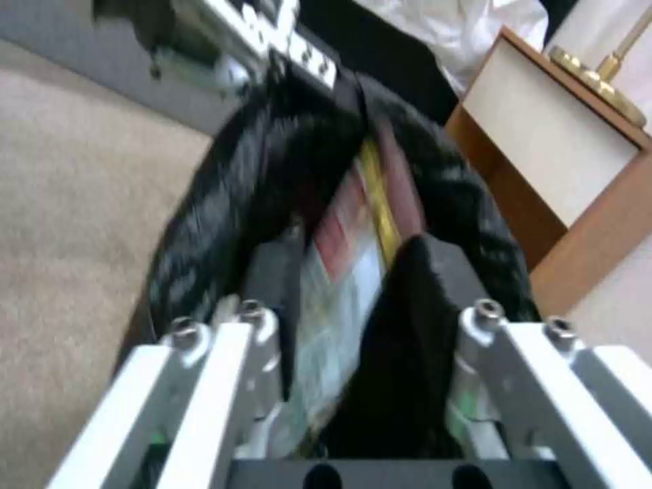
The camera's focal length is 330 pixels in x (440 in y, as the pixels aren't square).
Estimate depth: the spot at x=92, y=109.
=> 61 cm
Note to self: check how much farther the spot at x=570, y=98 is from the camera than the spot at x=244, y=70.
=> 52 cm
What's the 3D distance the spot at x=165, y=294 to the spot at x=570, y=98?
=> 83 cm
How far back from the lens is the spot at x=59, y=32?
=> 61 cm
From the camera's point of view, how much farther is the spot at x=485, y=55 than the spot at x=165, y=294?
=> 78 cm
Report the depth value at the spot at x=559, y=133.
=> 70 cm
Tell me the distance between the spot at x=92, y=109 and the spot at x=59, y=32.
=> 13 cm
